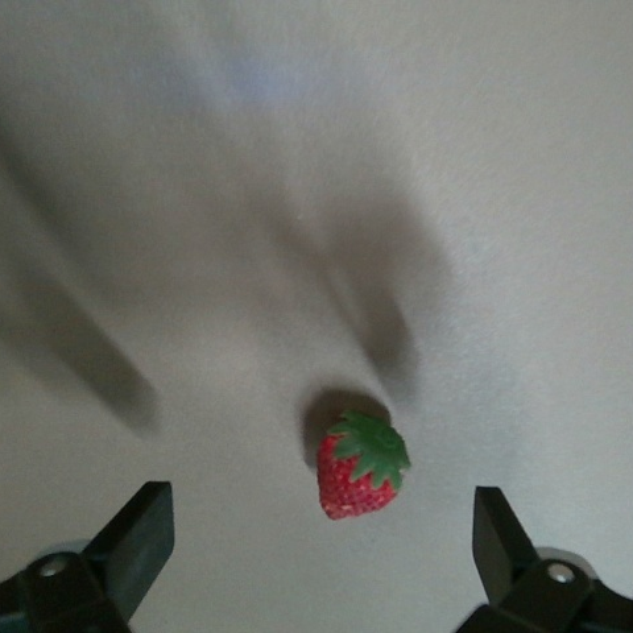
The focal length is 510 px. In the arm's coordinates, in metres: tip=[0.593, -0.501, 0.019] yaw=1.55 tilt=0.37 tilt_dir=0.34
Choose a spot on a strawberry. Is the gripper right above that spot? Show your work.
Strawberry: pixel (361, 455)
Where the gripper would land: (323, 510)
Error right in the image ≈ 0.014 m
Error up in the image ≈ 0.019 m
Image right, in the arm's axes = (cos(yaw), sin(yaw)) = (cos(1.55), sin(1.55)) = (0.021, 1.000)
Image up, in the arm's axes = (-sin(yaw), cos(yaw)) = (-1.000, 0.021)
Move = error right × image right + error up × image up = 0.014 × (0.021, 1.000) + 0.019 × (-1.000, 0.021) = (-0.019, 0.014) m
Target = tip + move = (0.593, -0.501) + (-0.019, 0.014) = (0.574, -0.487) m
Length of the move = √((-0.019)² + 0.014²) = 0.024 m
Lined up (within 0.02 m)? 0.024 ≥ 0.02, so no
